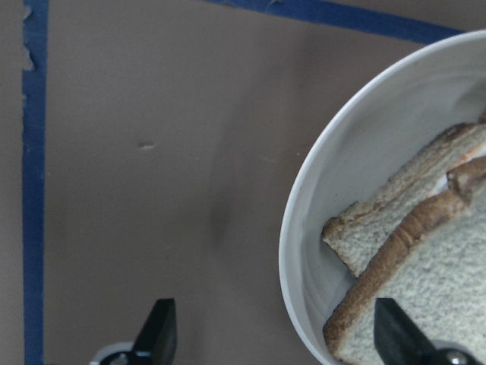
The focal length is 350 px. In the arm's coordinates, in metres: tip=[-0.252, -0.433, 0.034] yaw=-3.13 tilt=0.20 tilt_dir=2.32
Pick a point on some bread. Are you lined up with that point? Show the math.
Bread: pixel (355, 233)
Where the gripper would land: (258, 269)
Error right in the picture: about 0.046 m
Error up in the picture: about 0.025 m
Picture right, in the arm's axes = (cos(yaw), sin(yaw)) = (cos(-3.13), sin(-3.13)) = (-1.000, -0.012)
Picture up, in the arm's axes = (-sin(yaw), cos(yaw)) = (0.012, -1.000)
Move = error right * picture right + error up * picture up = 0.046 * (-1.000, -0.012) + 0.025 * (0.012, -1.000) = (-0.046, -0.026) m
New position = tip + move = (-0.252, -0.433) + (-0.046, -0.026) = (-0.298, -0.459) m
Length of the move = sqrt((-0.046)^2 + (-0.026)^2) = 0.053 m
Lined up (within 0.02 m)? 0.053 >= 0.02, so no
